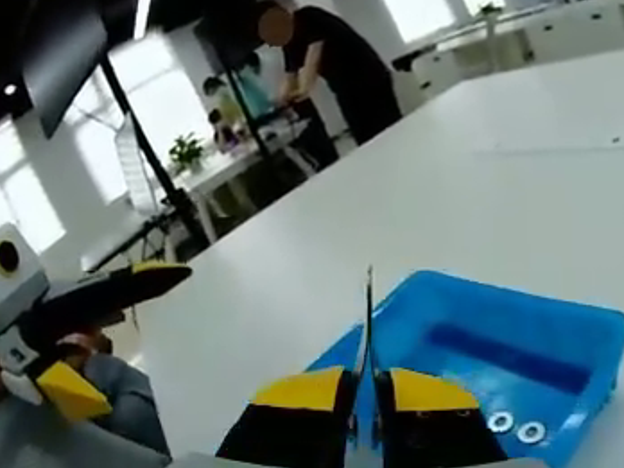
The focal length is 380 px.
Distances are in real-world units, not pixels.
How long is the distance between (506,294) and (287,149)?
2267 millimetres

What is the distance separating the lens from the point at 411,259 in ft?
1.31

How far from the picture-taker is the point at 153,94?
4.02 metres

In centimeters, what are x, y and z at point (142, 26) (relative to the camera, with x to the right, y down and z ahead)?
(-197.4, -220.6, 346.1)

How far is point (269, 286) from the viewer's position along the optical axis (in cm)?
51.1

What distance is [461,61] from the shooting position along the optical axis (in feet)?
8.56

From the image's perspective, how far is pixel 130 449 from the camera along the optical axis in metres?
0.27

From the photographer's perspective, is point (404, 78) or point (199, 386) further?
point (404, 78)

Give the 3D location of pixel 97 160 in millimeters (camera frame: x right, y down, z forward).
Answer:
(-2512, -758, 3850)

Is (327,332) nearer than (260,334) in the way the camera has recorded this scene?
Yes

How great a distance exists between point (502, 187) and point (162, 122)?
4395 millimetres

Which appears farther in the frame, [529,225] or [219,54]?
[219,54]

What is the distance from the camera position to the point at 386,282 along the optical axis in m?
0.39

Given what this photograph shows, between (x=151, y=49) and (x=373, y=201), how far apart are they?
4.46 m

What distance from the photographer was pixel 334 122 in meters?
4.26

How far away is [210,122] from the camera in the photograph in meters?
3.91

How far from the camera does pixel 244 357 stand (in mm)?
389

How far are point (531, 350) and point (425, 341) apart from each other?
8.7 centimetres

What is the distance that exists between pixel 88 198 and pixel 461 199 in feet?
14.49

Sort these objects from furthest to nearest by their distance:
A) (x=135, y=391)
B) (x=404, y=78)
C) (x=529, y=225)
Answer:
(x=404, y=78) → (x=135, y=391) → (x=529, y=225)

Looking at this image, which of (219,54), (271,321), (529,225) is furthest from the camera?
(219,54)

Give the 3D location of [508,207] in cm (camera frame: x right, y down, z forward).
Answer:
(21.6, -2.6, 38.0)

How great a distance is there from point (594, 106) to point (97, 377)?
1.23m
